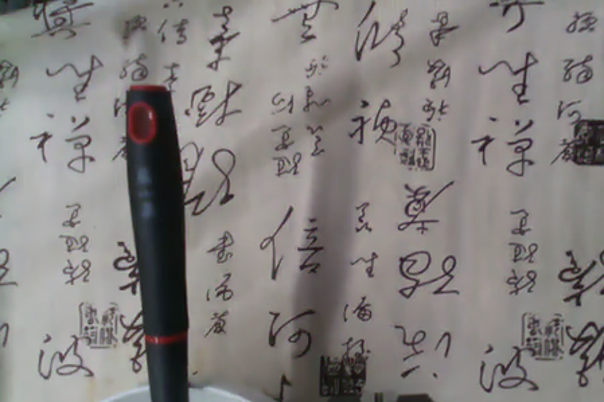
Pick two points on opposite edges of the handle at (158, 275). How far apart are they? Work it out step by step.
Physical size ≈ 2.2 cm
Endpoints: (140, 277), (184, 274)
Apparent size = sqrt((184 - 140)^2 + (277 - 274)^2) = 44 px
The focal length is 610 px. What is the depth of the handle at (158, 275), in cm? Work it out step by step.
Depth = focal length * physical size / apparent size = 610 * 2.2 / 44 = 30.5 cm
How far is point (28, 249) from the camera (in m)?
0.423
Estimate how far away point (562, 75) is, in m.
0.415
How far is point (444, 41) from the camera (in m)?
0.413
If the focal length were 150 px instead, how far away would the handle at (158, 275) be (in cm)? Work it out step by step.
Depth = focal length * physical size / apparent size = 150 * 2.2 / 44 = 7.5 cm
